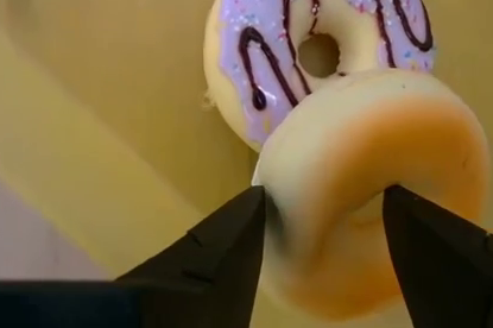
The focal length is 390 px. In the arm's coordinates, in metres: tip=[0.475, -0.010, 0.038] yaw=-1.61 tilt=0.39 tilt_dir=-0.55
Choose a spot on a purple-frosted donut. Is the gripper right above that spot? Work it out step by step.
Purple-frosted donut: pixel (318, 21)
Going straight down, the gripper lands at: (327, 198)
Offset right in the image ~ 0.003 m
Offset up in the image ~ 0.056 m
Image right, in the arm's axes = (cos(yaw), sin(yaw)) = (cos(-1.61), sin(-1.61)) = (-0.039, -0.999)
Image up, in the arm's axes = (-sin(yaw), cos(yaw)) = (0.999, -0.039)
Move = offset right * image right + offset up * image up = 0.003 * (-0.039, -0.999) + 0.056 * (0.999, -0.039) = (0.056, -0.005) m
Target = tip + move = (0.475, -0.010) + (0.056, -0.005) = (0.531, -0.015) m
Length of the move = sqrt(0.056**2 + (-0.005)**2) = 0.056 m
Lined up (within 0.02 m)? 0.056 >= 0.02, so no
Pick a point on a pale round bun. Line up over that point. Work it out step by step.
Pale round bun: pixel (384, 171)
Going straight down, the gripper lands at: (327, 198)
Offset right in the image ~ 0.014 m
Offset up in the image ~ 0.009 m
Image right, in the arm's axes = (cos(yaw), sin(yaw)) = (cos(-1.61), sin(-1.61)) = (-0.039, -0.999)
Image up, in the arm's axes = (-sin(yaw), cos(yaw)) = (0.999, -0.039)
Move = offset right * image right + offset up * image up = 0.014 * (-0.039, -0.999) + 0.009 * (0.999, -0.039) = (0.008, -0.014) m
Target = tip + move = (0.475, -0.010) + (0.008, -0.014) = (0.483, -0.024) m
Length of the move = sqrt(0.008**2 + (-0.014)**2) = 0.016 m
Lined up already (within 0.02 m)? 0.016 < 0.02, so yes
